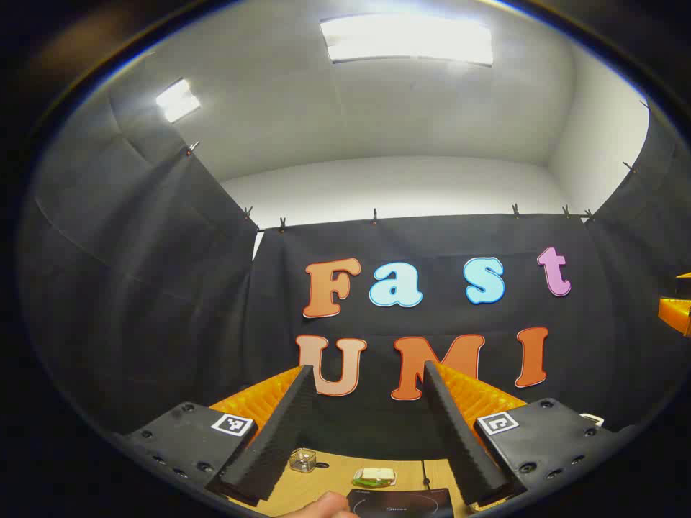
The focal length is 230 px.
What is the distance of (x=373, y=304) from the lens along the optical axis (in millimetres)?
852

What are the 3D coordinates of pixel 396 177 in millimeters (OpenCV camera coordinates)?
(491, -911, 2086)

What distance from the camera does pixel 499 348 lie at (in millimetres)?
606

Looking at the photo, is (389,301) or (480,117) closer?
(389,301)

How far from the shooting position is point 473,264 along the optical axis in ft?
2.57

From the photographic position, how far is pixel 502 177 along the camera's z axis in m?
1.72

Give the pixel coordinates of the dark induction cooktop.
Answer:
[400,499]

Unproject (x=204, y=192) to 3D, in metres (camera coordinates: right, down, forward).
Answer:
(-0.603, -0.316, 0.805)

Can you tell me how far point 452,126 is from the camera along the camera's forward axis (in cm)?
180.2

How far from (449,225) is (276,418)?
0.99 meters

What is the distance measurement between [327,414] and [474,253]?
934 millimetres

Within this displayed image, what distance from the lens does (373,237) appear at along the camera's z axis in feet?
3.32

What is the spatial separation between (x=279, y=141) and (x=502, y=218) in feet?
7.70

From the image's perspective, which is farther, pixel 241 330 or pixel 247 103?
pixel 247 103

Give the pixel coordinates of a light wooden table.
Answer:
(335, 478)

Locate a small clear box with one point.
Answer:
[303,460]

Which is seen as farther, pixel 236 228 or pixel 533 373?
pixel 236 228

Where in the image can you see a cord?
(425,478)

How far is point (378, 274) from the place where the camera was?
90.7 centimetres

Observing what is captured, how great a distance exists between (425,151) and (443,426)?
8.984 ft

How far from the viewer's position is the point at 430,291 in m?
0.80
